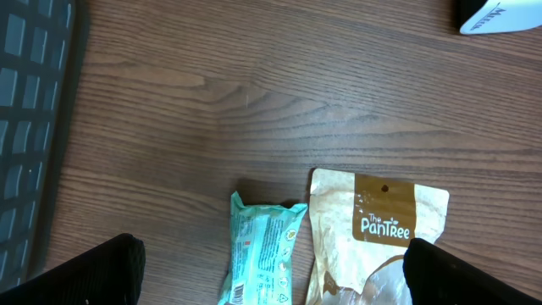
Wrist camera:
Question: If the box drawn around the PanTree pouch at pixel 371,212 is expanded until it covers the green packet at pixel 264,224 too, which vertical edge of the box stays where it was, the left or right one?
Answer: right

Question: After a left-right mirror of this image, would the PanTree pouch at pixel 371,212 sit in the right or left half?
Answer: left

